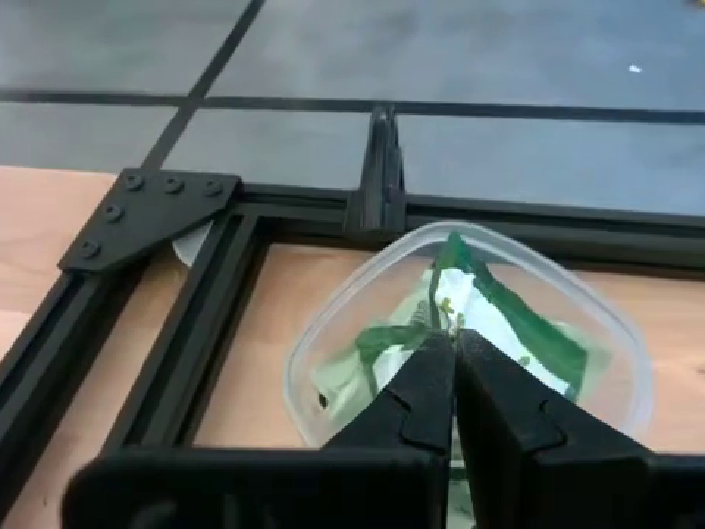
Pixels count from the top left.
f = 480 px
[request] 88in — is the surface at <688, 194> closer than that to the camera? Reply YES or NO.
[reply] YES
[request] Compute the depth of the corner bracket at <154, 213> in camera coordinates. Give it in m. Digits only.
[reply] 0.221
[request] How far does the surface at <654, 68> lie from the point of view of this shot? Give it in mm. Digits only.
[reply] 1587
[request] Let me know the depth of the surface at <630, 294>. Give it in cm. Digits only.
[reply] 19.2
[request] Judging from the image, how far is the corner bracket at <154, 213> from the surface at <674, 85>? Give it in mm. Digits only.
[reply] 1856
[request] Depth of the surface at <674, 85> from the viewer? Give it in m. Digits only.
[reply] 1.522
